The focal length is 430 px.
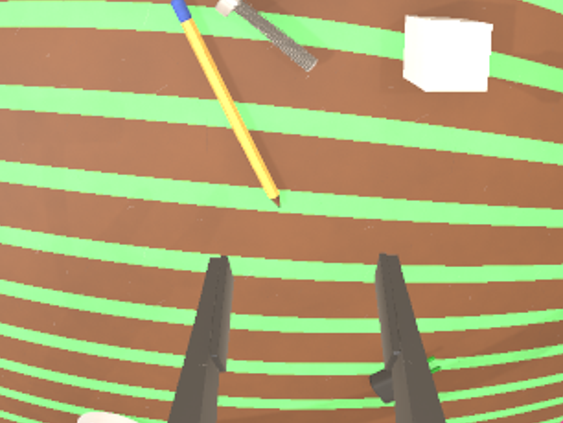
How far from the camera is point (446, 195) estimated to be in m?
0.285

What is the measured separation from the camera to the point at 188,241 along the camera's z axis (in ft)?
0.959

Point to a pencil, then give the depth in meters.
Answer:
(225, 98), 0.239 meters

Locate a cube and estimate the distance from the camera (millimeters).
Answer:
(448, 54), 201 millimeters

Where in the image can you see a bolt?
(234, 2)

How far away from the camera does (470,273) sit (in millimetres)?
321

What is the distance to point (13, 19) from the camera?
212 mm

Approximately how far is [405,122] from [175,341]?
0.812ft

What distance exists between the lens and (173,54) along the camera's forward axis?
0.231 m

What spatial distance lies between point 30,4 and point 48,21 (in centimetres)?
1.8

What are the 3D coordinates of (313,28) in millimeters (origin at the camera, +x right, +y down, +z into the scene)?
(18, -104, 228)

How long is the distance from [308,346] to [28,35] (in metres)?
0.312

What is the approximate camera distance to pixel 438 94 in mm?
250

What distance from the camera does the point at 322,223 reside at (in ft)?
0.951

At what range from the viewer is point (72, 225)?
0.283 m

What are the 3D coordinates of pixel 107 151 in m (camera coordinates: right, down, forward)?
(-0.112, -0.036, 0.258)
